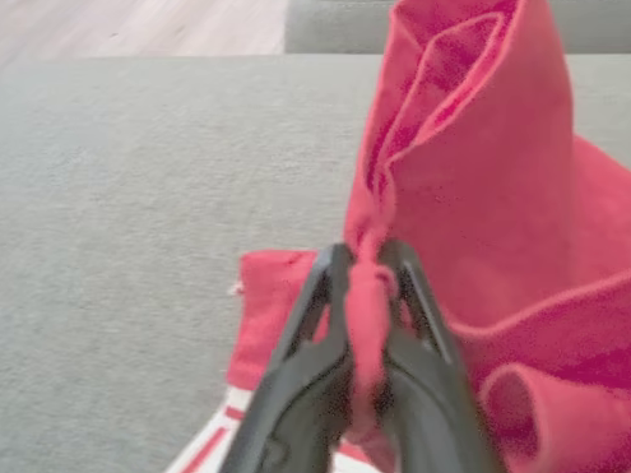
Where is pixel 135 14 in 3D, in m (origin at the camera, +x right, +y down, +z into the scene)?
(-0.394, -0.489, 1.388)

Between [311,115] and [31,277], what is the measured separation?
6.44 inches

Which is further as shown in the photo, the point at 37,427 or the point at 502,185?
the point at 37,427

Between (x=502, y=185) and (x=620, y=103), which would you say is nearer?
(x=502, y=185)

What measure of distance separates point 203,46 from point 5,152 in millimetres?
850

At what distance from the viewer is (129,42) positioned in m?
1.304

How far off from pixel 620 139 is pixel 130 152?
26.1cm

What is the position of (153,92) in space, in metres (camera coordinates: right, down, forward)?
(-0.106, -0.095, 0.416)

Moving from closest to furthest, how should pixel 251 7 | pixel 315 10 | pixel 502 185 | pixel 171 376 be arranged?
pixel 502 185, pixel 171 376, pixel 315 10, pixel 251 7

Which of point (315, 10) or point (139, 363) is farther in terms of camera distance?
point (315, 10)

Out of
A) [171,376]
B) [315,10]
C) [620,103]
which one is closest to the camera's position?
[171,376]

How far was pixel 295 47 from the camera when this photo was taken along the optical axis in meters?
0.588

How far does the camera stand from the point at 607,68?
1.019 ft

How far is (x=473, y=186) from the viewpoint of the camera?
12.3 cm

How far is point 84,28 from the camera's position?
140.2 centimetres

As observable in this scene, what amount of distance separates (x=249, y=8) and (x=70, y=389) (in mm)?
1129

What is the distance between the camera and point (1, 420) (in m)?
0.264

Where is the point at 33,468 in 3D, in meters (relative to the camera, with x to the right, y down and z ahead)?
(-0.105, 0.087, 0.245)

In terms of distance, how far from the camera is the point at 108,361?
0.266 metres

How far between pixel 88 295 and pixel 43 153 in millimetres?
144

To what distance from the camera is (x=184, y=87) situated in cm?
41.0

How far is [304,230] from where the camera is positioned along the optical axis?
0.281 meters

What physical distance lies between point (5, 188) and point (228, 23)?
94.3cm
